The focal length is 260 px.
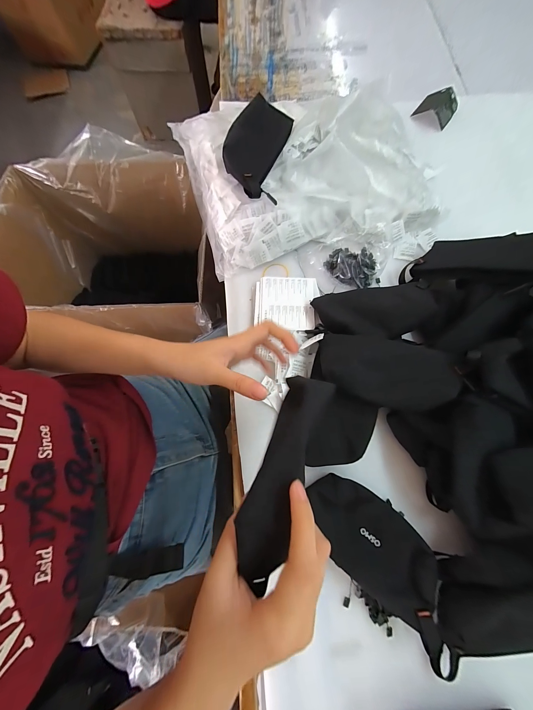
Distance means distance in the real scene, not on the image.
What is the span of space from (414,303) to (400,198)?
21.2 centimetres

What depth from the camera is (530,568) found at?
0.282 metres

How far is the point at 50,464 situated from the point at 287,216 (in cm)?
45.4

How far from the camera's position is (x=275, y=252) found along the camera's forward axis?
46.9 centimetres

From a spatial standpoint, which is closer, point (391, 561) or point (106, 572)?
point (106, 572)

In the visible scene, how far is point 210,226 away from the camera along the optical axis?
1.682 ft

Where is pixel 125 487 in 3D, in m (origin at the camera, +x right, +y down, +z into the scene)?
(-0.153, 0.144, 0.281)

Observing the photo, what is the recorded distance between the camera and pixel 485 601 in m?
0.282

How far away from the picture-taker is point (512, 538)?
1.024ft

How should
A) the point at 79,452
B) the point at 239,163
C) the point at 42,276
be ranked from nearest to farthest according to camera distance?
the point at 79,452, the point at 239,163, the point at 42,276

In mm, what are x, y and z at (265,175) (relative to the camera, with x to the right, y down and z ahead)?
(-1, -318, 456)

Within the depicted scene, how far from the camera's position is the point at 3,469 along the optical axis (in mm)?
180

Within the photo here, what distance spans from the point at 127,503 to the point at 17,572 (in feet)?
0.343

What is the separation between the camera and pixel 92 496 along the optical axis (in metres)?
0.238

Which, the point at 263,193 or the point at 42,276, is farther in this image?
the point at 42,276

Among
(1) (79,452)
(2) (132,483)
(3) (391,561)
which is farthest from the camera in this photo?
(3) (391,561)

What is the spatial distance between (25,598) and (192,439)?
0.212 meters

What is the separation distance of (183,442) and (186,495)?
0.235 feet

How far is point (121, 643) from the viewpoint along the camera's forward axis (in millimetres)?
453

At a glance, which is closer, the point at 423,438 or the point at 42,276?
the point at 423,438

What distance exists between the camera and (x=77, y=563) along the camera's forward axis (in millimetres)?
209

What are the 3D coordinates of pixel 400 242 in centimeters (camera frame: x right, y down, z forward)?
(25.8, -21.8, 49.9)

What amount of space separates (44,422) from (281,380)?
0.287 metres
